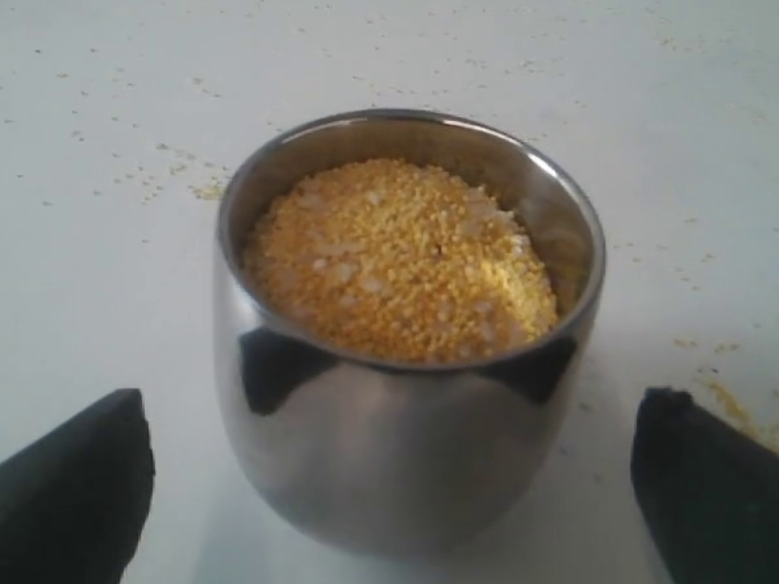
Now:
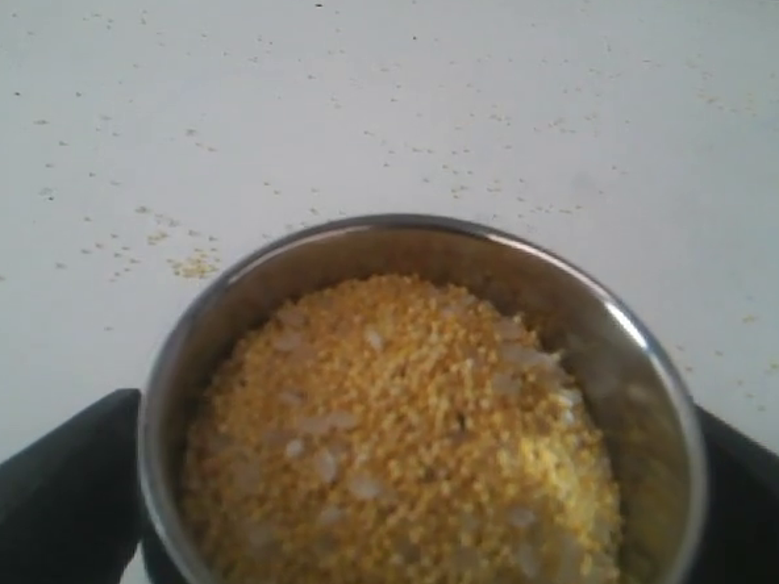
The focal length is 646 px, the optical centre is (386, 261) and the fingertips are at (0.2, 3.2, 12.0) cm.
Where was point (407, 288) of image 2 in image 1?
[395, 167]
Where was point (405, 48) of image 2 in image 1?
[387, 1]
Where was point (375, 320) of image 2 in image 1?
[372, 187]
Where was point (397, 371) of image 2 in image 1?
[390, 217]
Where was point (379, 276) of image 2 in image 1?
[374, 160]
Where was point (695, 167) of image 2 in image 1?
[649, 100]
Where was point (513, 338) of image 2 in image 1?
[477, 200]
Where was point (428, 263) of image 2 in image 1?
[412, 151]
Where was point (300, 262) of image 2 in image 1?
[314, 144]
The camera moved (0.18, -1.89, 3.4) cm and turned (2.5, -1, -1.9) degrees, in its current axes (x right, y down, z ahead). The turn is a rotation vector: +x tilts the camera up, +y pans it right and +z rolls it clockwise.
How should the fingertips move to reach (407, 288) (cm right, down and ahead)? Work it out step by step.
In image 1: (395, 167)
Lens distortion: small
Corrected for the turn = (395, 167) rotated by (-2.5, 1, 1.9) degrees = (409, 196)
Shift in y = 196 − 288 = -92 px
Pixels from centre = 196 − 261 = -65 px
Depth = (focal length × move down − pixels from centre × move ahead) ÷ shift = (646 × (-1.89) − (-65) × 3.4) ÷ (-92) = (-1220.94 − (-221)) ÷ (-92) = -999.94 ÷ (-92) = 10.9 cm
Right of the camera = (x − centre x) × depth ÷ focal length = (407 − 386) × 10.9 ÷ 646 = 0.4 cm
Down from the camera = (y − centre y) × depth ÷ focal length = (288 − 261) × 10.9 ÷ 646 = 0.5 cm
Offset = (right, down, depth) − fingertips = (0.4, 0.5, 10.9) − (0.2, 3.2, 12.0) = (0.2, -2.7, -1.1) cm
If I closed now, would that point be between the fingertips? no
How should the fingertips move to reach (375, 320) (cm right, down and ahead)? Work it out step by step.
In image 1: (372, 187)
Lens distortion: small
Corrected for the turn = (372, 187) rotated by (-2.5, 1, 1.9) degrees = (385, 215)
Shift in y = 215 − 320 = -105 px
Pixels from centre = 215 − 261 = -46 px
Depth = (focal length × move down − pixels from centre × move ahead) ÷ shift = (646 × (-1.89) − (-46) × 3.4) ÷ (-105) = (-1220.94 − (-156.4)) ÷ (-105) = -1064.54 ÷ (-105) = 10.1 cm
Right of the camera = (x − centre x) × depth ÷ focal length = (375 − 386) × 10.1 ÷ 646 = -0.2 cm
Down from the camera = (y − centre y) × depth ÷ focal length = (320 − 261) × 10.1 ÷ 646 = 0.9 cm
Offset = (right, down, depth) − fingertips = (-0.2, 0.9, 10.1) − (0.2, 3.2, 12.0) = (-0.4, -2.3, -1.9) cm
If I closed now, would that point be between the fingertips? no
